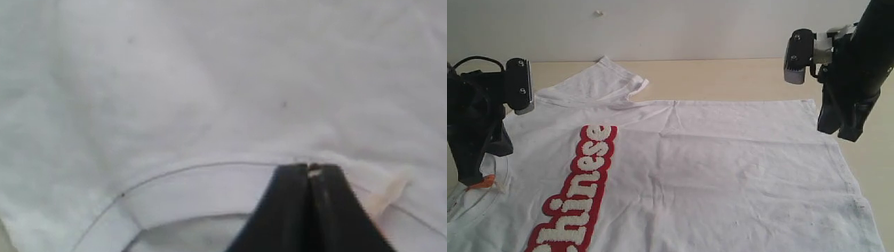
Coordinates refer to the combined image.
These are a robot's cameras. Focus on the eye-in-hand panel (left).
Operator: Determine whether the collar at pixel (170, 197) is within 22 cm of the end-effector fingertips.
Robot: yes
